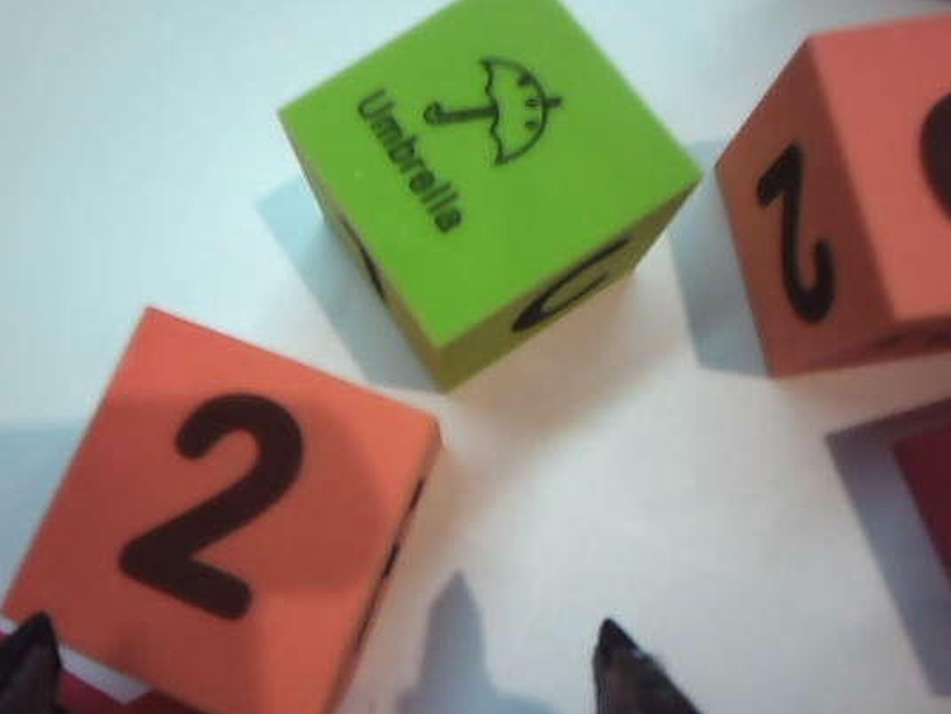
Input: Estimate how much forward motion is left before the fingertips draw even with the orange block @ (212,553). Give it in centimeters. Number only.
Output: 2.1
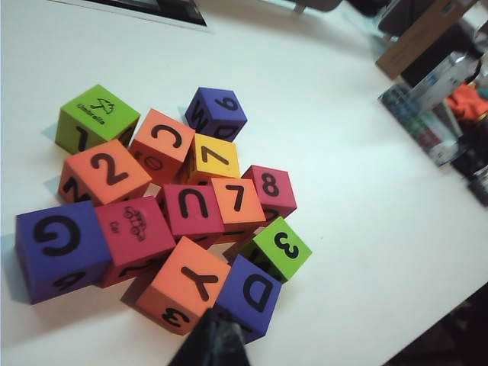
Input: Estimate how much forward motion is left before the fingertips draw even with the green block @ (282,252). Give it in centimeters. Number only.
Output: 19.7
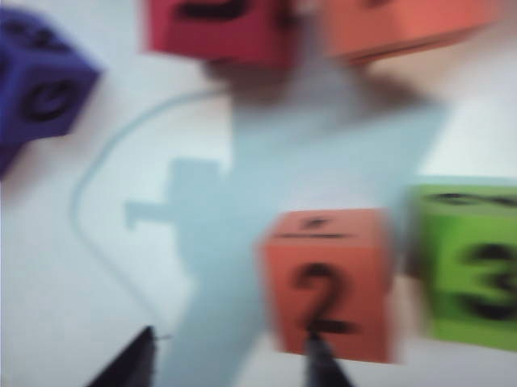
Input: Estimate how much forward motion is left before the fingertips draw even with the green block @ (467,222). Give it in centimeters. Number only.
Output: 4.3
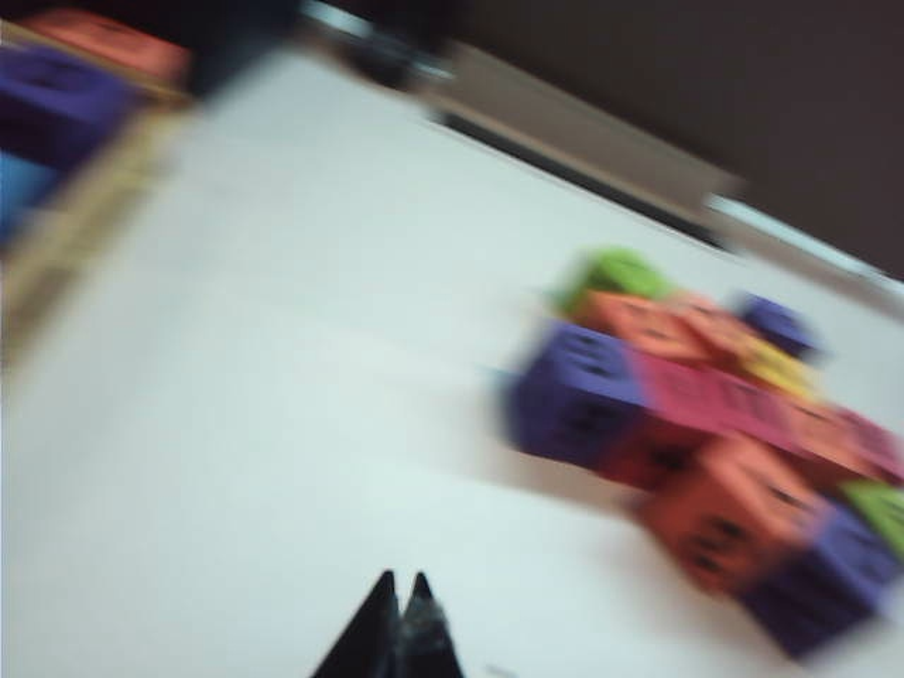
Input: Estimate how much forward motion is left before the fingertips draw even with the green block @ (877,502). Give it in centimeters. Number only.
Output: 19.7
